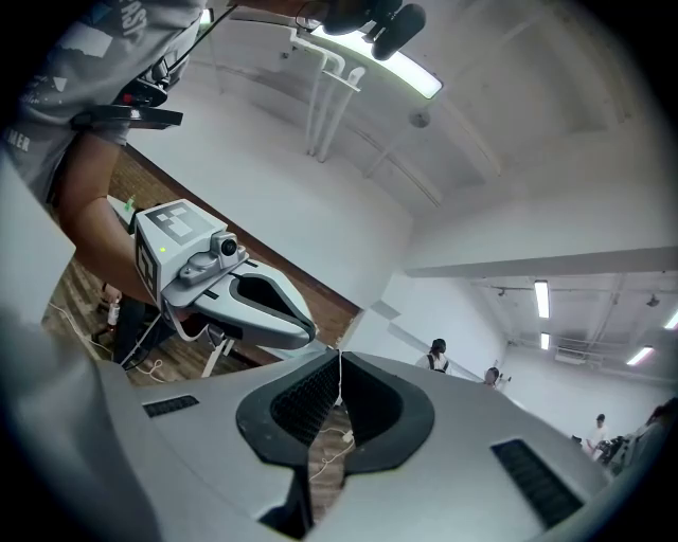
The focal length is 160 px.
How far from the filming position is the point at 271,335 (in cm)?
12.3

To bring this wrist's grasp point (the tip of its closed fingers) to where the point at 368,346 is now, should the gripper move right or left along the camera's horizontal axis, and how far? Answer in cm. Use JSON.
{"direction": "right", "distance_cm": 38.8}

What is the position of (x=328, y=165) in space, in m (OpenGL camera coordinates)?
(-0.157, 1.563, -2.028)

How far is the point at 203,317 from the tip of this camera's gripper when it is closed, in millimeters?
116

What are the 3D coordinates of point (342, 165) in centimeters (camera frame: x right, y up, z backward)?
(4.0, 161.2, -209.4)

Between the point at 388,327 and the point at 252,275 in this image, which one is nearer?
the point at 252,275

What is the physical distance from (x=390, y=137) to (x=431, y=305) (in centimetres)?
256.3

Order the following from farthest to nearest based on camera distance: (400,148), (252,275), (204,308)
(400,148) > (252,275) > (204,308)

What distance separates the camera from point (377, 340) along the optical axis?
2115mm

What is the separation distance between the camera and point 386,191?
2290mm

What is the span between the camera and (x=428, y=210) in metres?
2.154

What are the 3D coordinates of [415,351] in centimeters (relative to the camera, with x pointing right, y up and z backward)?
(130.5, -131.6, -248.4)

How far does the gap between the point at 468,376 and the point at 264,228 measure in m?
5.338

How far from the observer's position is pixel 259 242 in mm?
1860

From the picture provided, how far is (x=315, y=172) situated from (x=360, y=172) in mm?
702

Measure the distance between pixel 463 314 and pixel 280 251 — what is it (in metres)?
3.577

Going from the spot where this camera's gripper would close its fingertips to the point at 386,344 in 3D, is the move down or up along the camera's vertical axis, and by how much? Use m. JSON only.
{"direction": "down", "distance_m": 0.988}

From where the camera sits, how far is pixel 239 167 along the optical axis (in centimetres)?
165.1

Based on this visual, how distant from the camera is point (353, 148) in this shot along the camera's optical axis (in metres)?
1.892

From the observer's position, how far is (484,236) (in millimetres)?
1163

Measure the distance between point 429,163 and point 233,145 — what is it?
2.616m

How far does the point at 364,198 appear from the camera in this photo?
2.187 metres

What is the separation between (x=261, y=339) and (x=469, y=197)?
7.696ft

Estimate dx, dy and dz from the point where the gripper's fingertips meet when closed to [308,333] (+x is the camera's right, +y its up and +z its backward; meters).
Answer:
(-0.020, 0.003, -0.025)

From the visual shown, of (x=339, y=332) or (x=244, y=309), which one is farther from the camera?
(x=339, y=332)

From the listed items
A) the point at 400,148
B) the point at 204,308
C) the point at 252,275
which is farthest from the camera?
the point at 400,148
